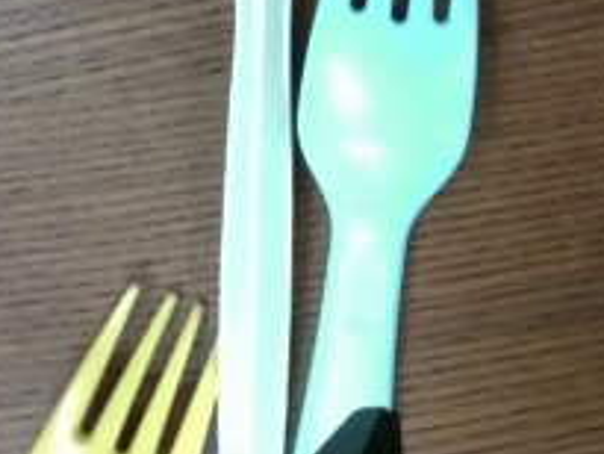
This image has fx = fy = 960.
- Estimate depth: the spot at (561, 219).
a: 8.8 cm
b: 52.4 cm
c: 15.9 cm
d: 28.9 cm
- c
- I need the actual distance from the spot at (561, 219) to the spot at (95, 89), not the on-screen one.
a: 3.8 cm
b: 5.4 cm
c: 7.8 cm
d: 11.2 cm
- c
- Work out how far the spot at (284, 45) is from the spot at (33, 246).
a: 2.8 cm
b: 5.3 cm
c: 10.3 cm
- b
